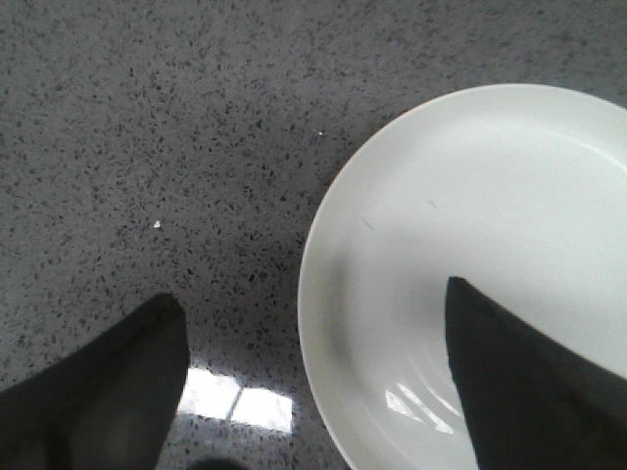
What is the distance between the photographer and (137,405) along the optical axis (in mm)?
87

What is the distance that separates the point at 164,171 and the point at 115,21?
0.081m

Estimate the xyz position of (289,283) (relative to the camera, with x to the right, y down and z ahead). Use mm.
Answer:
(-11, 31, 210)

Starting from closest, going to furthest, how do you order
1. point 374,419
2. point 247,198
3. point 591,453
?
point 591,453
point 374,419
point 247,198

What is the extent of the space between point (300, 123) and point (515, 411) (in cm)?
16.3

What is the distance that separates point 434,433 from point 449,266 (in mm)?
68

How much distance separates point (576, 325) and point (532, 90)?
10.1 centimetres

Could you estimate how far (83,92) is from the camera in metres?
0.228

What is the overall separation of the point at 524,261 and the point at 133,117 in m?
0.187

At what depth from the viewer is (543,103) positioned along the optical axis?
0.208 meters

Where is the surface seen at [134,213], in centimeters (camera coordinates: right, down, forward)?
(-8.1, 0.0, 21.7)

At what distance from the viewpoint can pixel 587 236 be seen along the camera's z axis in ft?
0.686

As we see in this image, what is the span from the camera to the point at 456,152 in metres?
0.213

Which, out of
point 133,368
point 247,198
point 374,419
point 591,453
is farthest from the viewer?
point 247,198

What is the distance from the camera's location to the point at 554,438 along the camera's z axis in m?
0.072

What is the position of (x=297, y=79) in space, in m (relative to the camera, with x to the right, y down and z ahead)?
(-0.008, -0.063, 0.227)

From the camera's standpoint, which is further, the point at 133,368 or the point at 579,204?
the point at 579,204

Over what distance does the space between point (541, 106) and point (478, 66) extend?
3.6 cm

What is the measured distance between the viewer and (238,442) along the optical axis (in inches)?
7.82

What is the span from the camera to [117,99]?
0.227 meters

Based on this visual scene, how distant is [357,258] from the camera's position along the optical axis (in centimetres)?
20.8

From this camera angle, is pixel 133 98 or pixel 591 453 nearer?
pixel 591 453
